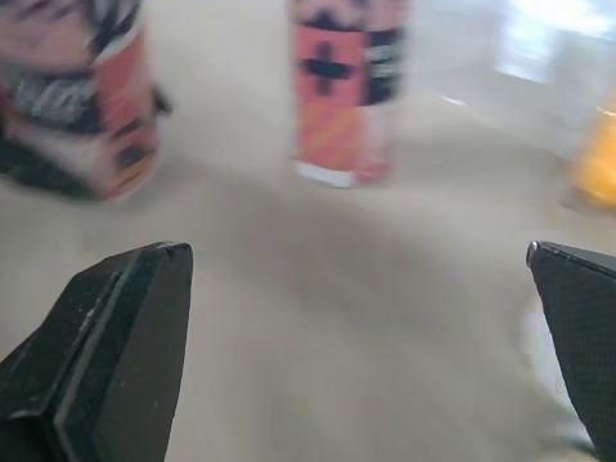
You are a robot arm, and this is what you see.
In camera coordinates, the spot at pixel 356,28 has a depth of 25.8 cm.
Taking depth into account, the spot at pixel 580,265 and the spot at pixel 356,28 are 20.7 cm apart.
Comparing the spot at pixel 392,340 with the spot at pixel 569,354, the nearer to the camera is the spot at pixel 569,354.
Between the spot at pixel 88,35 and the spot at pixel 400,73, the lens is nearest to the spot at pixel 88,35.
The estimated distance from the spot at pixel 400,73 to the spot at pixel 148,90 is 14.2 cm.
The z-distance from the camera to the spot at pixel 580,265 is 8.4 cm.
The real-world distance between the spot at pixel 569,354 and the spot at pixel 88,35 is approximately 22.0 cm.
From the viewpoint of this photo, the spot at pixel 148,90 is 26.6 cm away.
